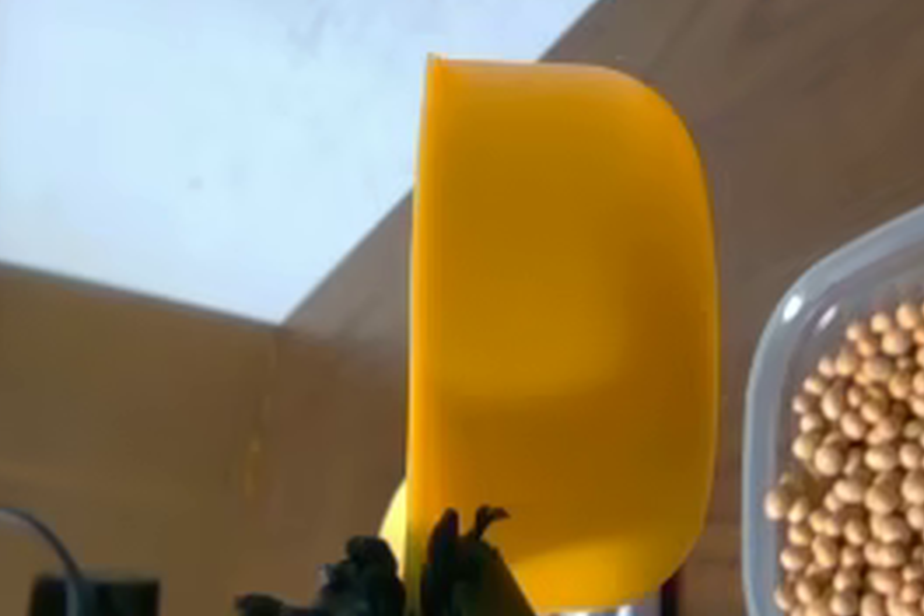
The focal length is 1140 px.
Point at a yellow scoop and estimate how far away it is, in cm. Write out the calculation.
Pixel: (568, 281)
Opposite edges: (410, 325), (714, 351)
Size in the image = sqrt((714 - 410)^2 + (351 - 325)^2) = 305 px
True size: about 3.0 cm
Depth = focal length * true size / size in the image = 1140 * 3.0 / 305 = 11.2 cm
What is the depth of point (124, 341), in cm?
127.1
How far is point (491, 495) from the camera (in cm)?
10.5
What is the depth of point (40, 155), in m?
0.983
